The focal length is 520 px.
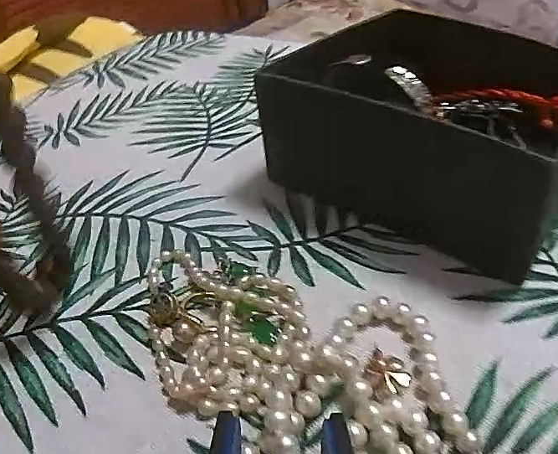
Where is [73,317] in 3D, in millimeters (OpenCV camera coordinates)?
(-81, 34, 189)

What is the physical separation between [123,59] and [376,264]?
1.096 feet

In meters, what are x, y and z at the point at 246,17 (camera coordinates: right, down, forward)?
(-0.093, -0.613, 1.413)

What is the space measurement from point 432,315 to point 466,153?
58mm

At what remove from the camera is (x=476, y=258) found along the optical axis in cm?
18.7

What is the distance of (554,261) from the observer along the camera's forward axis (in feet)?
0.622

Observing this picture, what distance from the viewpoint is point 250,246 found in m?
0.212

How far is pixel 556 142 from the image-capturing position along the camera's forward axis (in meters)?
0.245

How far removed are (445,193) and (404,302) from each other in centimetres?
4.2

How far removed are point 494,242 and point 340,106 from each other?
0.076 metres

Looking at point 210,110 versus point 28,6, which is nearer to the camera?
point 210,110

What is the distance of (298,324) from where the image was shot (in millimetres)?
170

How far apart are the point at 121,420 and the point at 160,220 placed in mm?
103

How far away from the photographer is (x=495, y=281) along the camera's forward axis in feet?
0.606

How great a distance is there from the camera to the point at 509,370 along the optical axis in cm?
15.3

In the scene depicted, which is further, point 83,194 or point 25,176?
point 83,194

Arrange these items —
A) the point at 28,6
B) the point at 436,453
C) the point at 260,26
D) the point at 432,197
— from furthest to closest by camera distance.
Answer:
the point at 260,26
the point at 28,6
the point at 432,197
the point at 436,453

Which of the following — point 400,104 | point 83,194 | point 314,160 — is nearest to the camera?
point 314,160

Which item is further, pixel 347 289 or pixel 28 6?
pixel 28 6

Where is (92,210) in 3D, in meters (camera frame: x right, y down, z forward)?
(-0.092, -0.010, 0.246)

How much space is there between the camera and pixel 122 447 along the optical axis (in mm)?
144

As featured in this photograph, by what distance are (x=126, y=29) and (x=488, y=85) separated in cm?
61.4

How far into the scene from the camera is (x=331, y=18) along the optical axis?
1.251 meters
